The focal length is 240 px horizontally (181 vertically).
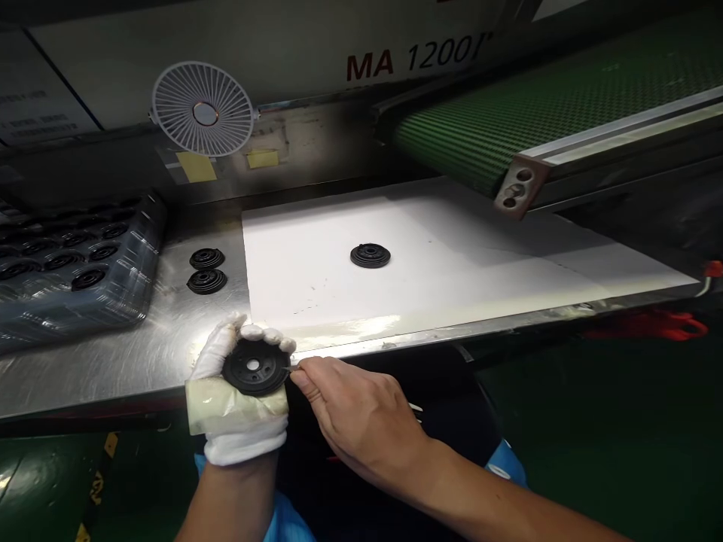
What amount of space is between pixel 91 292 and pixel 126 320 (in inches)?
2.73

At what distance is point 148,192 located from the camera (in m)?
0.435

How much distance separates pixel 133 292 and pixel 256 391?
27.1cm

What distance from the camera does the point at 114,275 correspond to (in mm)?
254

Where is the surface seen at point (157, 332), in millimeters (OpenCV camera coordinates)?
(-281, 117, 269)

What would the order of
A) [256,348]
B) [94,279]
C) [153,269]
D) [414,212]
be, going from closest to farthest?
1. [256,348]
2. [94,279]
3. [153,269]
4. [414,212]

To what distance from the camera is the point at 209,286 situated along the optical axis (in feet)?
1.075

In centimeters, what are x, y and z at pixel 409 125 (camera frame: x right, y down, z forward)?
(6.8, -28.8, 38.5)

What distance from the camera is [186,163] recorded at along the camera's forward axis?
0.478m

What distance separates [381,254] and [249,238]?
25.9cm

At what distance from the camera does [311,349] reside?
0.287m

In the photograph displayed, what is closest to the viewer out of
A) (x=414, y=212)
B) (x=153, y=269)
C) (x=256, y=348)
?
(x=256, y=348)

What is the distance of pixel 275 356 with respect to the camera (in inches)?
8.61

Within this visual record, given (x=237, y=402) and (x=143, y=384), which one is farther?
(x=143, y=384)

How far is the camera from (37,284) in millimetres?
243

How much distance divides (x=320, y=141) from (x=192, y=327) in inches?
32.28

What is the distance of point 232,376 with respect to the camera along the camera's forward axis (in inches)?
7.39

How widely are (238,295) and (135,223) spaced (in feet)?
0.944

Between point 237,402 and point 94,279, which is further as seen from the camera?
point 94,279

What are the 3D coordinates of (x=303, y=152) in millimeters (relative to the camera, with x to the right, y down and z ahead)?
(-197, -553, 800)

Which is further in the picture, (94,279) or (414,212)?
(414,212)

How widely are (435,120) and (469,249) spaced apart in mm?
252

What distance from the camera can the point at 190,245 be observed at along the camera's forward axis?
15.93 inches
